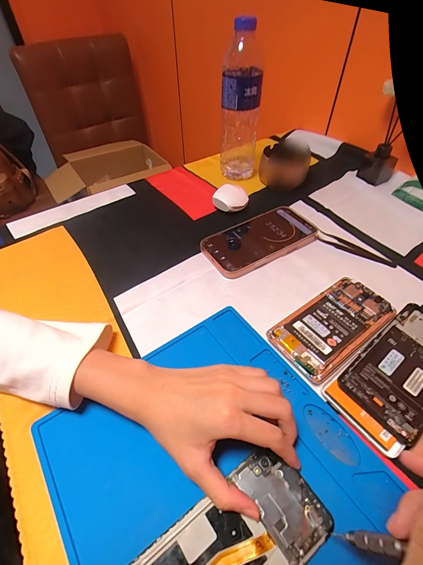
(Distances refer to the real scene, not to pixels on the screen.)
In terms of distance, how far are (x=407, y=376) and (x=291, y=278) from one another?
0.165m

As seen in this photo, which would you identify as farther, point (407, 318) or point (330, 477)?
point (407, 318)

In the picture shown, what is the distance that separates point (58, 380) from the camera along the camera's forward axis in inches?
9.81

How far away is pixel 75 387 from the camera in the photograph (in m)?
0.251

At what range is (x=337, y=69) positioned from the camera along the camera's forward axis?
591 mm

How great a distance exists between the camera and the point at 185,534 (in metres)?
0.208

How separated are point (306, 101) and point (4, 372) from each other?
0.716m

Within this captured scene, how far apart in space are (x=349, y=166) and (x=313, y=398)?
1.543 ft

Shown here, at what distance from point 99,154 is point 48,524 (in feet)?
3.616

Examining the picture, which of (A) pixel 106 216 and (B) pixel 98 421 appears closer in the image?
(B) pixel 98 421

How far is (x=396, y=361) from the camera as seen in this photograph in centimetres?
28.8

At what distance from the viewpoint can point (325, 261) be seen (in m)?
0.408

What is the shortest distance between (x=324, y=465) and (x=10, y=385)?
281 millimetres

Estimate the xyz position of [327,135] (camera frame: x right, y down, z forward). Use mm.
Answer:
(262, -332, 658)

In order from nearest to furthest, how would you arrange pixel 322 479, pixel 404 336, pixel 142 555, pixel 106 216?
1. pixel 142 555
2. pixel 322 479
3. pixel 404 336
4. pixel 106 216

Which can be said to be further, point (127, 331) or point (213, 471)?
point (127, 331)

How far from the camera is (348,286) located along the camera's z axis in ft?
1.153

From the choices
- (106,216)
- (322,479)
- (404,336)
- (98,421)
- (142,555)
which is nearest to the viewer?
(142,555)

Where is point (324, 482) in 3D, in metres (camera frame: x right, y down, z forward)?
(0.091, 0.160, 0.233)

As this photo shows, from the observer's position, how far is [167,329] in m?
0.330

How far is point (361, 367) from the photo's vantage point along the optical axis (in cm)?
28.3

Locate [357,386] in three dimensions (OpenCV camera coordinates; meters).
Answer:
(0.136, 0.097, 0.270)

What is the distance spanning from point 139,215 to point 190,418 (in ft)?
1.151
